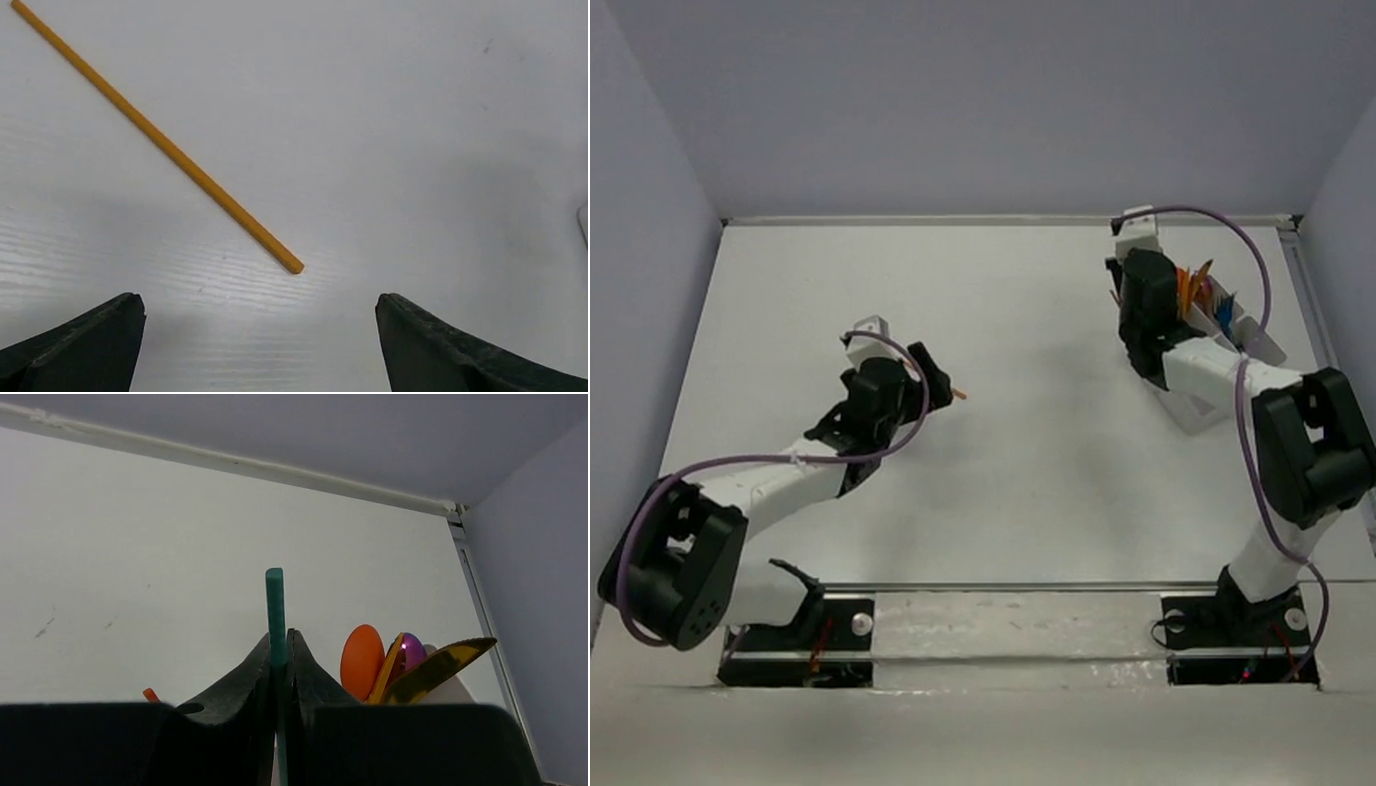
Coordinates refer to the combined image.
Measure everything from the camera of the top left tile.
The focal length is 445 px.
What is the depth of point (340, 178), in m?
0.27
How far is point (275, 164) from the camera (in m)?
0.25
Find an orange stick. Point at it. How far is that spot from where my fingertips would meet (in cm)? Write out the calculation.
Where the fingertips would meet: pixel (258, 301), depth ≈ 14.9 cm
Orange stick: pixel (160, 140), depth ≈ 22.1 cm
Forward = object depth - fingertip depth = 22.1 - 14.9 = 7.2 cm
Right of the fingertips ≈ -5.2 cm
Down from the fingertips ≈ -7.3 cm
Straight-line distance = √(forward² + right² + down²) = √(7.2² + (-5.2)² + (-7.3)²) = 11.5 cm
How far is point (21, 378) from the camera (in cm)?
8.0
